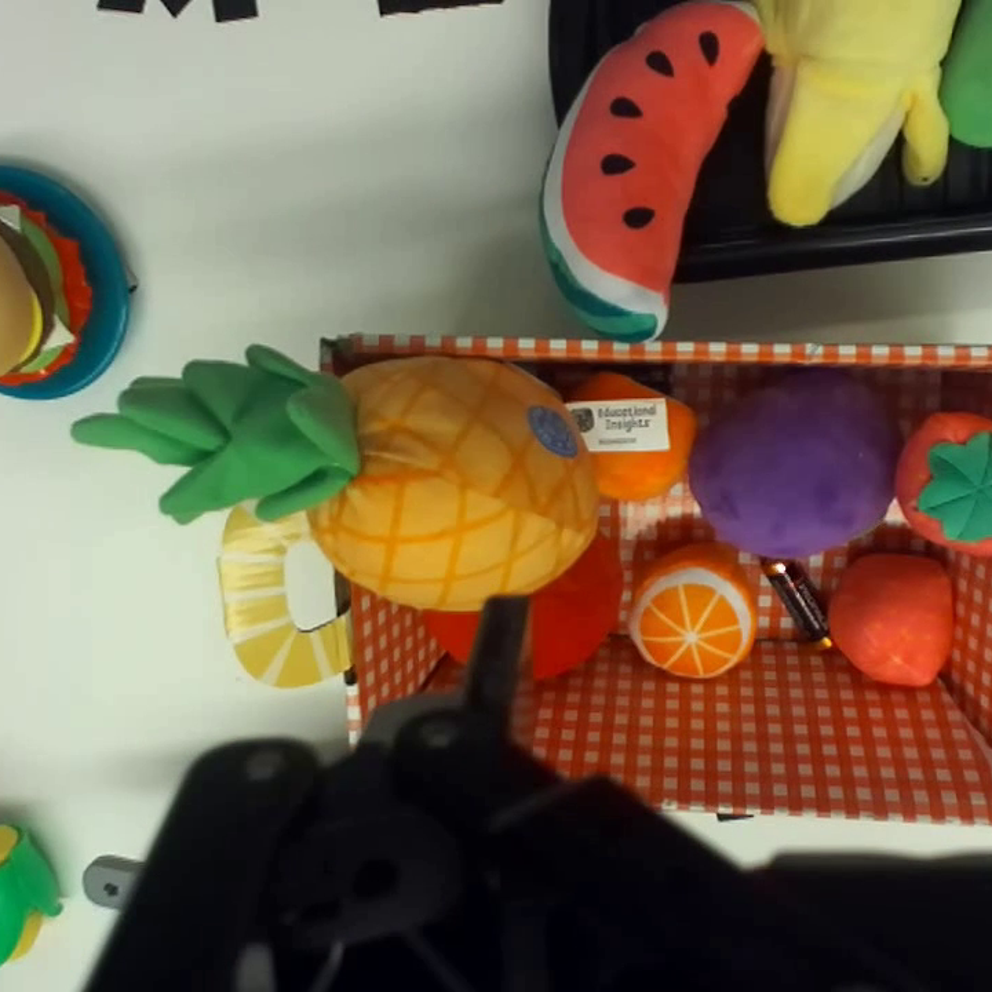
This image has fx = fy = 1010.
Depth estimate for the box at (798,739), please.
16.4 in.
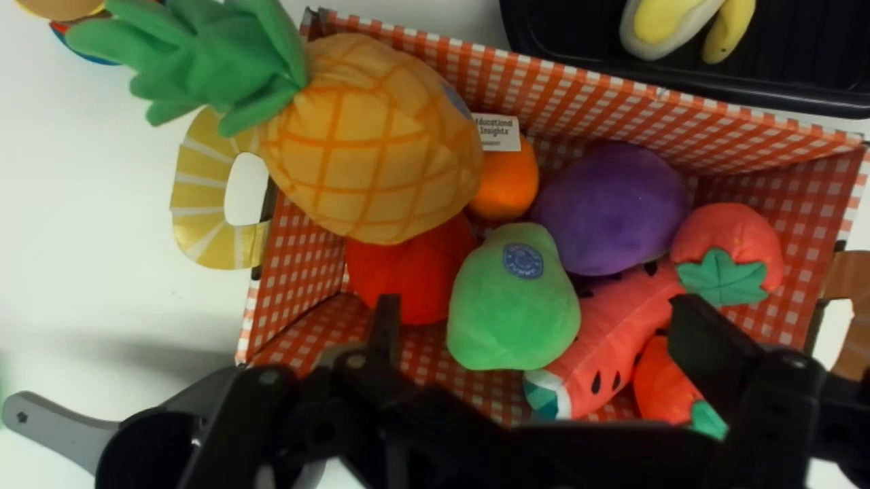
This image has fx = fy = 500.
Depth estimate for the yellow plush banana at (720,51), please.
11.6 in.
